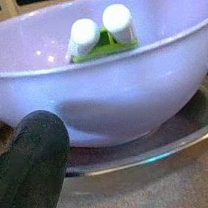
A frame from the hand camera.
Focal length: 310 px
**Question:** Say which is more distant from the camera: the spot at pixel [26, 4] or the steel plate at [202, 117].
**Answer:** the spot at pixel [26, 4]

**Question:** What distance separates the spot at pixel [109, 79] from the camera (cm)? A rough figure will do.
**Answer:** 12 centimeters

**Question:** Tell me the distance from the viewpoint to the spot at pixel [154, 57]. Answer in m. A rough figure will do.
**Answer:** 0.12 meters

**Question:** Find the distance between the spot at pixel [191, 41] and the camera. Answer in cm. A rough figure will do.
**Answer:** 13 centimeters

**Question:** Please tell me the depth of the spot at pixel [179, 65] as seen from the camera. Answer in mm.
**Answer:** 128 millimeters

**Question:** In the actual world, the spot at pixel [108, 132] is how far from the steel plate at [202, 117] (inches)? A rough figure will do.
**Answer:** 3 inches

